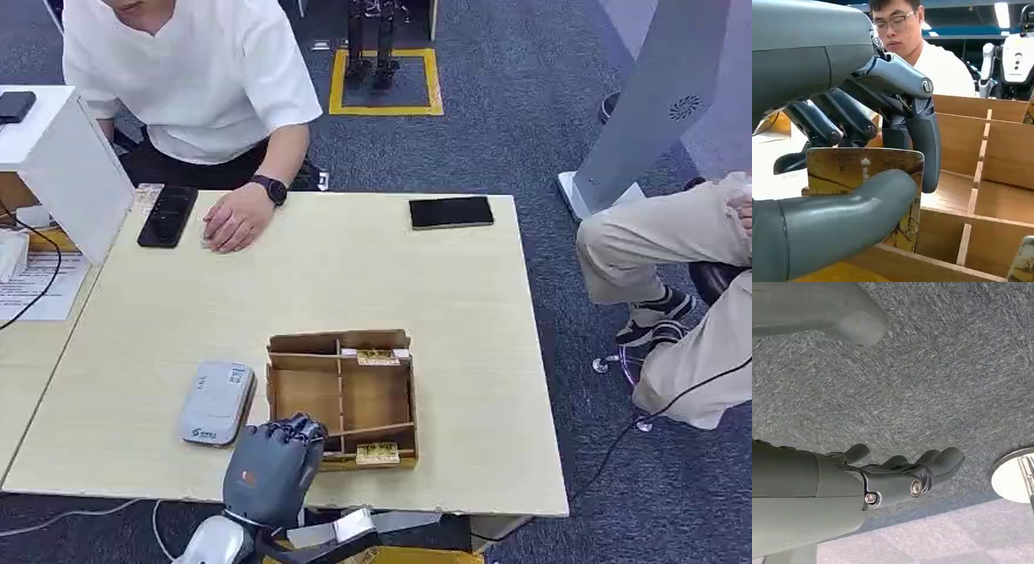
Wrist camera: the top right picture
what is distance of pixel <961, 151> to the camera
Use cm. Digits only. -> 23.5
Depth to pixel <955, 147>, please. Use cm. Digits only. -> 23.6
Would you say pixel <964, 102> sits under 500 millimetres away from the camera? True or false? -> true
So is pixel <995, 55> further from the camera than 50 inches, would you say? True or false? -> true
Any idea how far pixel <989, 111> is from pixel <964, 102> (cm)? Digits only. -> 2.6
